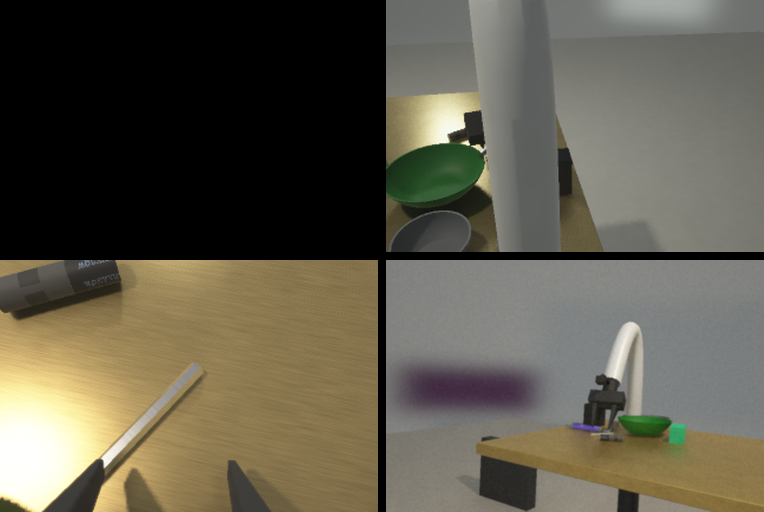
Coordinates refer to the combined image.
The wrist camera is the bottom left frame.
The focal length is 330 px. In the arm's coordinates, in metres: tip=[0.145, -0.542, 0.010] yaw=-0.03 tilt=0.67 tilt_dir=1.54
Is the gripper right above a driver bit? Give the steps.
Driver bit: pixel (150, 417)
Going straight down, the gripper lands at: (168, 471)
Error right in the image ≈ -0.009 m
Error up in the image ≈ 0.023 m
Image right, in the arm's axes = (cos(yaw), sin(yaw)) = (cos(-0.03), sin(-0.03)) = (1.000, -0.030)
Image up, in the arm's axes = (-sin(yaw), cos(yaw)) = (0.030, 1.000)
Move = error right × image right + error up × image up = -0.009 × (1.000, -0.030) + 0.023 × (0.030, 1.000) = (-0.008, 0.023) m
New position = tip + move = (0.145, -0.542) + (-0.008, 0.023) = (0.137, -0.519) m
Distance to move = √((-0.008)² + 0.023²) = 0.024 m
Lined up (within 0.02 m)? 0.024 ≥ 0.02, so no
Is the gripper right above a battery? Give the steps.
Battery: pixel (54, 280)
Going straight down, the gripper lands at: (168, 471)
Error right in the image ≈ -0.061 m
Error up in the image ≈ 0.092 m
Image right, in the arm's axes = (cos(yaw), sin(yaw)) = (cos(-0.03), sin(-0.03)) = (1.000, -0.030)
Image up, in the arm's axes = (-sin(yaw), cos(yaw)) = (0.030, 1.000)
Move = error right × image right + error up × image up = -0.061 × (1.000, -0.030) + 0.092 × (0.030, 1.000) = (-0.058, 0.094) m
New position = tip + move = (0.145, -0.542) + (-0.058, 0.094) = (0.087, -0.448) m
Distance to move = √((-0.058)² + 0.094²) = 0.110 m
Lined up (within 0.02 m)? 0.110 ≥ 0.02, so no
